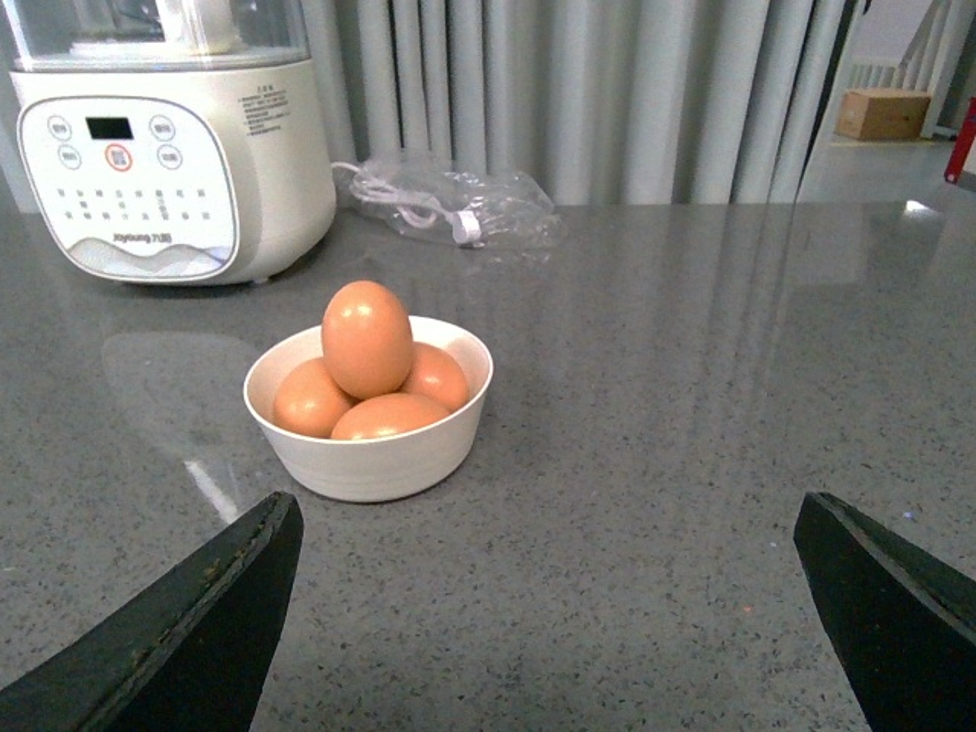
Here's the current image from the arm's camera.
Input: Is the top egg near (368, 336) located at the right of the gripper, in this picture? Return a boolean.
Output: False
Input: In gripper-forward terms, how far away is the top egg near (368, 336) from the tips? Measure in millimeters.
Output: 164 millimeters.
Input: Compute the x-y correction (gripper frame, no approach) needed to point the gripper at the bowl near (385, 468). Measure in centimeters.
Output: Left: 5.2 centimeters, then down: 9.3 centimeters.
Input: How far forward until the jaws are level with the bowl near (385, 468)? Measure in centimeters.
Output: 12.5 centimeters.
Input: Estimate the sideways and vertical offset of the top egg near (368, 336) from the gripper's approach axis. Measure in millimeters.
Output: Left: 62 millimeters, then down: 50 millimeters.
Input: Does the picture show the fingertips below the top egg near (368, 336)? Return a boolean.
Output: True.
